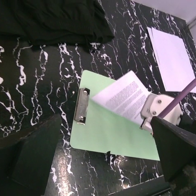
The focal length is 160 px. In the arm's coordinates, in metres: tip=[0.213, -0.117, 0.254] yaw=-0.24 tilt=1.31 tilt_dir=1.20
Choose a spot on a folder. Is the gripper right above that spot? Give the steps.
Folder: pixel (108, 136)
Where the gripper would land: (57, 148)
Offset right in the image: about 0.125 m
Offset up in the image: about 0.037 m
Image right, in the arm's axes = (cos(yaw), sin(yaw)) = (cos(-0.24), sin(-0.24)) = (0.971, -0.238)
Image up, in the arm's axes = (-sin(yaw), cos(yaw)) = (0.238, 0.971)
Move = offset right * image right + offset up * image up = 0.125 * (0.971, -0.238) + 0.037 * (0.238, 0.971) = (0.130, 0.006) m
New position = tip + move = (0.213, -0.117) + (0.130, 0.006) = (0.343, -0.111) m
Length of the move = sqrt(0.130^2 + 0.006^2) = 0.130 m
Lined up (within 0.02 m)? 0.130 >= 0.02, so no
